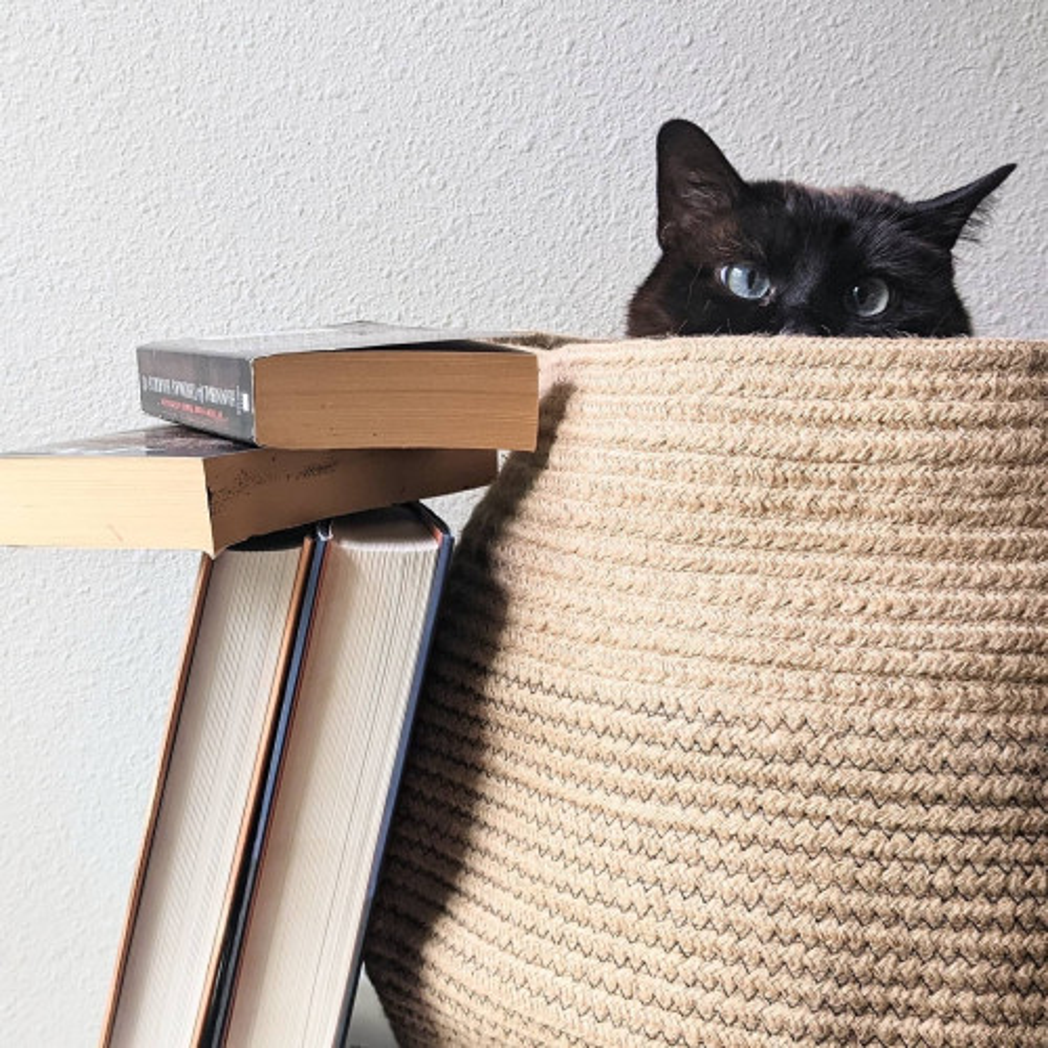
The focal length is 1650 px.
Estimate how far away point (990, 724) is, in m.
0.564
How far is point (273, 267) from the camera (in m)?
0.865
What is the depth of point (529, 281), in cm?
87.7
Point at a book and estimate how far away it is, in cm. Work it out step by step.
Position in the image: (348, 388)
Edges: (139, 380), (537, 393)
Size in pixels = √((537 − 139)² + (393 − 380)²) = 398 px
Real size ≈ 14.5 cm
Distance = focal length × real size ÷ size in pixels = 1650 × 14.5 ÷ 398 = 60.1 cm
